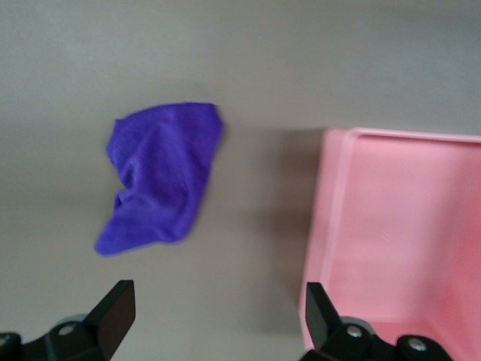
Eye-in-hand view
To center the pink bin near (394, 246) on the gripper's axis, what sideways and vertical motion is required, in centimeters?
right: 23.7; down: 6.5
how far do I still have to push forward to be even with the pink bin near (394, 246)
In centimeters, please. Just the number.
25.2
